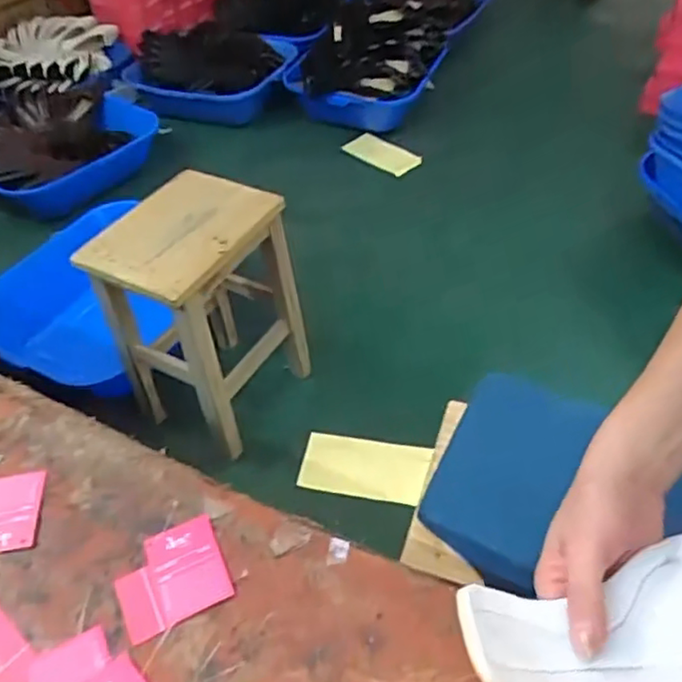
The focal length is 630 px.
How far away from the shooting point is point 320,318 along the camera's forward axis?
1648mm

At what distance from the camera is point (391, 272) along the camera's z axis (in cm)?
184.6

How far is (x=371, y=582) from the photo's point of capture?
1.575 ft

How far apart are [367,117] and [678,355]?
1.869 metres

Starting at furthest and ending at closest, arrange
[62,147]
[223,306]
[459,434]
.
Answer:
[62,147] → [223,306] → [459,434]

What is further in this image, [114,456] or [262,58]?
[262,58]

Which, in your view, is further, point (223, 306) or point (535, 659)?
point (223, 306)

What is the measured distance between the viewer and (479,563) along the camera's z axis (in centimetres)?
67.1

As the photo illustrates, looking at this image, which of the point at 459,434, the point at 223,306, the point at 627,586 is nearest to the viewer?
the point at 627,586

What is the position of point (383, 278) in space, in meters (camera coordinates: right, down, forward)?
(0.122, -0.180, 1.821)

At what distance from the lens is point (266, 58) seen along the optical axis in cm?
239.0

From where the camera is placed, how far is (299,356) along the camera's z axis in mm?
1425

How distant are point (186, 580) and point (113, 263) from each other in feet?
2.284

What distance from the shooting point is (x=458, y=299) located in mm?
1959

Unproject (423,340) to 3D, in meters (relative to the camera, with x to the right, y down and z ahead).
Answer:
(0.237, -0.001, 1.817)

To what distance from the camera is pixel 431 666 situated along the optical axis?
438mm

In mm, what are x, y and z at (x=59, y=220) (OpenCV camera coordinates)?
(-909, -389, 2028)

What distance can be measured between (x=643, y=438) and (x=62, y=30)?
8.693 feet

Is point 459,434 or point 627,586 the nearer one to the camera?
point 627,586

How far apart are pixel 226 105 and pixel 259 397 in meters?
1.198

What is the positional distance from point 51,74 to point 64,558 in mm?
2169

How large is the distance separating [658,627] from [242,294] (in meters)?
1.148

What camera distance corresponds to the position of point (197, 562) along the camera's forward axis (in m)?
0.494
